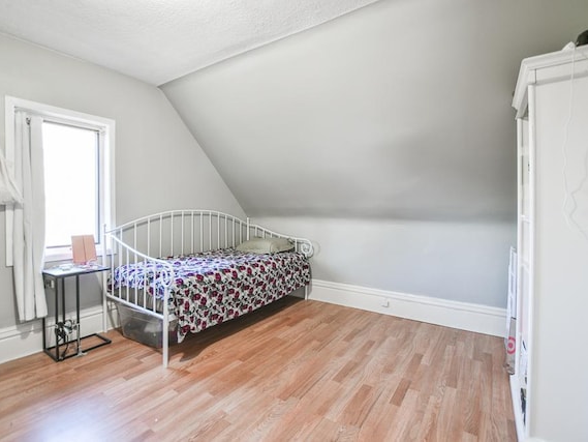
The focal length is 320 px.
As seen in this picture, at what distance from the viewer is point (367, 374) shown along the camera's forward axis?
6.93 ft

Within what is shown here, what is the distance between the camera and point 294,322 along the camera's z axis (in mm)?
3020

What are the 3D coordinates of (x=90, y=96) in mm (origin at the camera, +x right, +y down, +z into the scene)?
(-1683, -1024, 2527)

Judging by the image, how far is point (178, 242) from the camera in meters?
3.32

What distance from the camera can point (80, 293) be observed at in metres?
2.50

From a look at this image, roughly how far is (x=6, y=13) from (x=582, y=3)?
3213 mm

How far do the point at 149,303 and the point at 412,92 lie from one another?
2.45 m

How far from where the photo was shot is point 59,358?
2130mm

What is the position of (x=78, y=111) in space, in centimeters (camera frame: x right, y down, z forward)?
(-173, -88, 245)

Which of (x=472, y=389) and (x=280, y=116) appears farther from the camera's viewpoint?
(x=280, y=116)

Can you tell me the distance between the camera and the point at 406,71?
218 cm

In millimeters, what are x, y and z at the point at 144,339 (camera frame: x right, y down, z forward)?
(-1183, 928, 2431)

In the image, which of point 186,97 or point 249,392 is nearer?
point 249,392

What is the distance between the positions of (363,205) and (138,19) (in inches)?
95.4

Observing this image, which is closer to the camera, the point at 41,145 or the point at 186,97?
the point at 41,145

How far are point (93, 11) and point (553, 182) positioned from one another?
2578 mm

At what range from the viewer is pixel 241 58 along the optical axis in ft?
8.12

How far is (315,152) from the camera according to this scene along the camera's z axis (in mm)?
3010

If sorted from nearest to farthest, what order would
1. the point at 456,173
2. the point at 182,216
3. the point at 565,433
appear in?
the point at 565,433
the point at 456,173
the point at 182,216

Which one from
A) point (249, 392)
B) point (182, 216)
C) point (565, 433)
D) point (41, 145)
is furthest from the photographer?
point (182, 216)

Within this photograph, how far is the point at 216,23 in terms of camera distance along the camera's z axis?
6.51 feet

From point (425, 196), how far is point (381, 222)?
55cm

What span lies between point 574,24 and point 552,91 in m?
0.73
